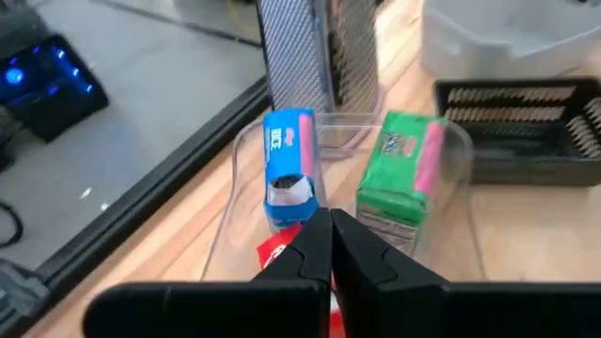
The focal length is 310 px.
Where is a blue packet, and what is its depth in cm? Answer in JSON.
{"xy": [286, 163], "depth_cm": 17.6}
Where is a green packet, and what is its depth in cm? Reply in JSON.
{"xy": [399, 174], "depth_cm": 16.8}
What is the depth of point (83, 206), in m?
1.503
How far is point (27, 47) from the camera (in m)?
1.638
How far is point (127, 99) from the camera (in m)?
2.052
